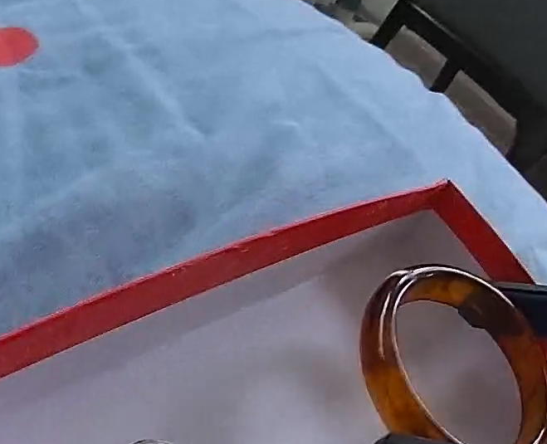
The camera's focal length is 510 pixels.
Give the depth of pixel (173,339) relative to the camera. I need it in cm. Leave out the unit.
15.4
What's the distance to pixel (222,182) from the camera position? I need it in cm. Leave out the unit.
21.3
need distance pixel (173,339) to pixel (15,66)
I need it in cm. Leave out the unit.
17.9
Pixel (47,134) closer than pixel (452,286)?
nope
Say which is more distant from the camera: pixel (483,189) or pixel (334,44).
pixel (334,44)
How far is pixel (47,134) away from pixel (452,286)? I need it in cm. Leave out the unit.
17.3
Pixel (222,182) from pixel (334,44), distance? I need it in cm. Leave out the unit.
21.9
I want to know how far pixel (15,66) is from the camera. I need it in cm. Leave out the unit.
23.8
